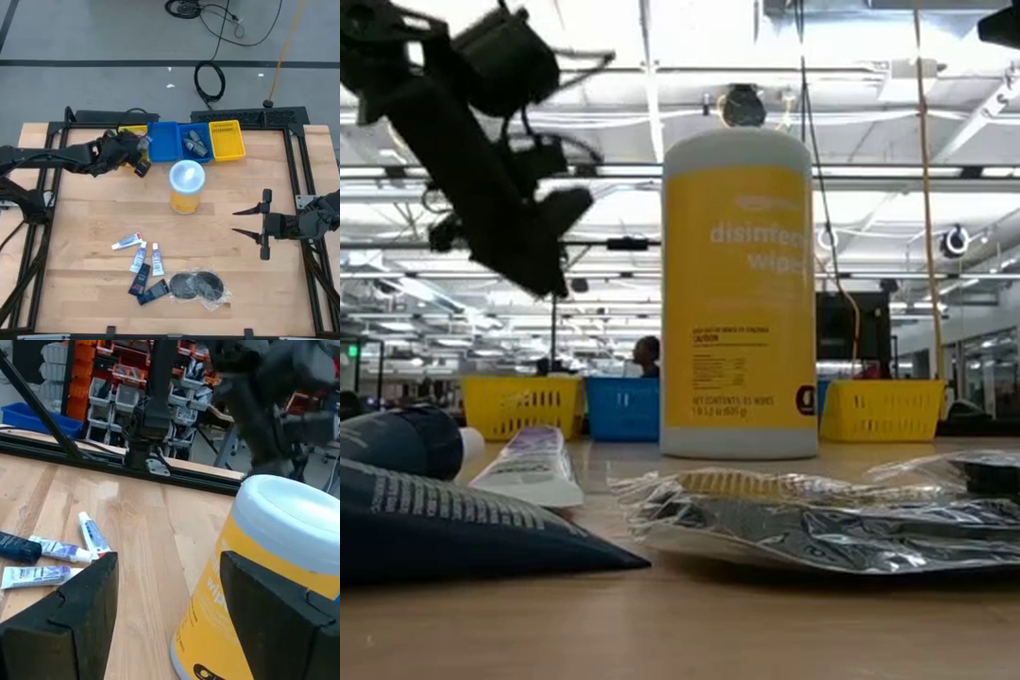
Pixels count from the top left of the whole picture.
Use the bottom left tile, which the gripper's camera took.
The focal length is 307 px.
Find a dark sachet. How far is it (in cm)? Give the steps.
Location: (6, 540)
Edges: (2, 557), (8, 533)
Apparent span = √((8 − 2)² + (557 − 533)²) = 25 px
Real span ≈ 3.3 cm
Depth = focal length × real span / apparent span = 307 × 3.3 / 25 = 40.5 cm
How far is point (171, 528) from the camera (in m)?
0.57
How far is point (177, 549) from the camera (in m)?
0.52
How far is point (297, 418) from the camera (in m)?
0.40
